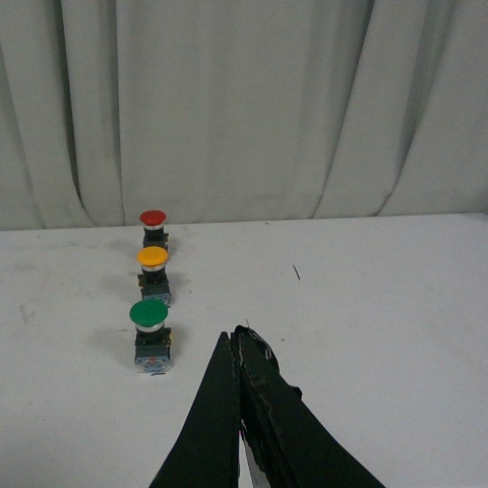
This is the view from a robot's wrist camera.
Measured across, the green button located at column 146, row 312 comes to 3.7 cm.
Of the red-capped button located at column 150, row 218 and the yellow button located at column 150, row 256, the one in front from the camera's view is the yellow button.
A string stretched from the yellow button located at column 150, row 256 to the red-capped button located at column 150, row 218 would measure 10.7 cm.
